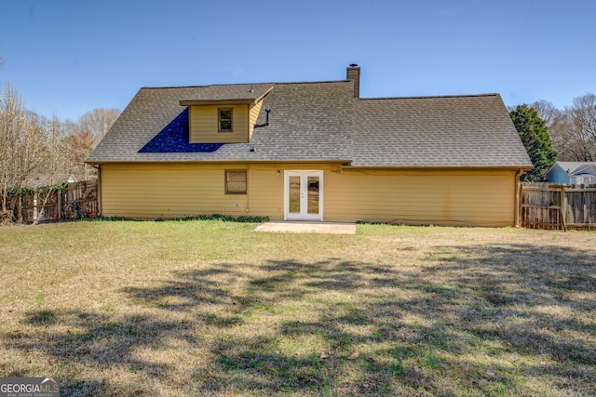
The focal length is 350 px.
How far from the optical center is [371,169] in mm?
12914

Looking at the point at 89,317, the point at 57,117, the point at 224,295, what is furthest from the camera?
the point at 57,117

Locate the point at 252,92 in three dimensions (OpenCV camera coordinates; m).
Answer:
(-1.98, -4.65, 15.25)

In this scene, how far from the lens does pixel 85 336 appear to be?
3490 millimetres

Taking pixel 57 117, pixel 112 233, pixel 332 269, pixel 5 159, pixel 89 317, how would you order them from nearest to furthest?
pixel 89 317, pixel 332 269, pixel 112 233, pixel 5 159, pixel 57 117

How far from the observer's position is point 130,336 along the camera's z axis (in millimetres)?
3490

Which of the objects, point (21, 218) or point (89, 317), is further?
point (21, 218)

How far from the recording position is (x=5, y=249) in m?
7.97

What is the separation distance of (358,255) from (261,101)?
33.4 ft

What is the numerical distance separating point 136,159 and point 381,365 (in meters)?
13.3

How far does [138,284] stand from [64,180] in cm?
1742

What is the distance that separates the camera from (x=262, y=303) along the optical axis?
445cm

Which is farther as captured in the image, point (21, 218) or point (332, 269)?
point (21, 218)

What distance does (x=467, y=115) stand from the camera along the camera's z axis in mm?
14570

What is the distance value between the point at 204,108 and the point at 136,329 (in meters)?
11.8

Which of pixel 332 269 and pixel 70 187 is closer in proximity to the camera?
pixel 332 269

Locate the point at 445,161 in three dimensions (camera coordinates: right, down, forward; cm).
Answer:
(530, -134, 1251)

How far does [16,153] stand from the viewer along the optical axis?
1362 cm

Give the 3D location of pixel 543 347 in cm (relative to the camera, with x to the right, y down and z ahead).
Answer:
(228, 139, 324)

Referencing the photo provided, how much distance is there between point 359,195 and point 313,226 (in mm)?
2330

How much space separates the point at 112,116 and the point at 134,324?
47693 millimetres

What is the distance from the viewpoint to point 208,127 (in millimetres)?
14180

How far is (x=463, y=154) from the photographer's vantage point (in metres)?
12.7
